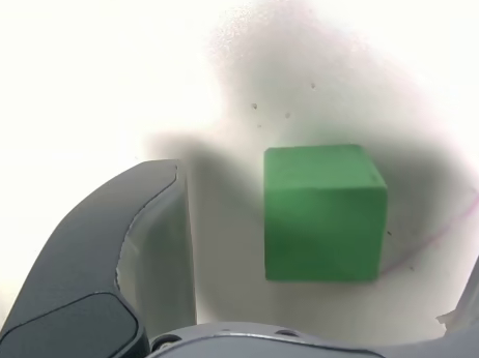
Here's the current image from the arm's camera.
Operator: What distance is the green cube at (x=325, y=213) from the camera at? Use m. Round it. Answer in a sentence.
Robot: The distance from the camera to the green cube at (x=325, y=213) is 0.14 m.
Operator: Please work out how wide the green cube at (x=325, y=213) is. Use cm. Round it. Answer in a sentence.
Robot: The green cube at (x=325, y=213) is approximately 4 cm in width.
